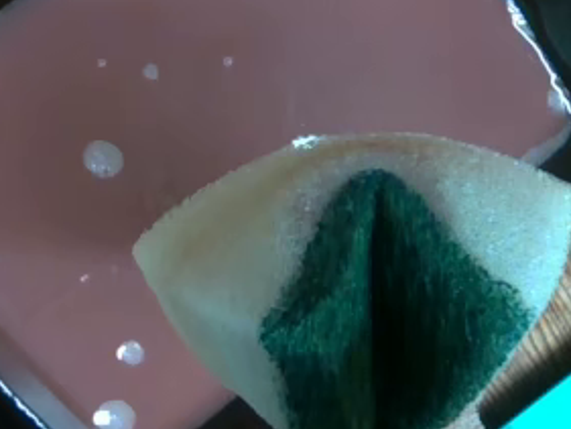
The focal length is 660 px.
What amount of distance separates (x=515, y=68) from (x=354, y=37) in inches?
2.65

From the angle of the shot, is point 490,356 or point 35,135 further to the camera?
point 35,135

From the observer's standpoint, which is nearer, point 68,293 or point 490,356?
point 490,356

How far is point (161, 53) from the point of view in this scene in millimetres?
250

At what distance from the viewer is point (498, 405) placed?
0.981 ft

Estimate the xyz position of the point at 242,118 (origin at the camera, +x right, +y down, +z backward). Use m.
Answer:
(-0.016, -0.037, -0.258)

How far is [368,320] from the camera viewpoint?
70 mm

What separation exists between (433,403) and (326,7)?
0.206 metres

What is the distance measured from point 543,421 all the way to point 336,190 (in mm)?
271

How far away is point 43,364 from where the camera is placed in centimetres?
27.2

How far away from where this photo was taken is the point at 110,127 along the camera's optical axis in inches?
10.03

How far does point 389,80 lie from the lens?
0.258m

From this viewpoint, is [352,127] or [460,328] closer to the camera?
[460,328]

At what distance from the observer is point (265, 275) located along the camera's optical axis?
7.3 centimetres

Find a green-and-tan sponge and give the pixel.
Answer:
(372, 289)

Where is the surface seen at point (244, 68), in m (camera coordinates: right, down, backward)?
(-0.015, -0.056, -0.254)

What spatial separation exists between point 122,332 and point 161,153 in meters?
0.074

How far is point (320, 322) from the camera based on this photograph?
0.067m
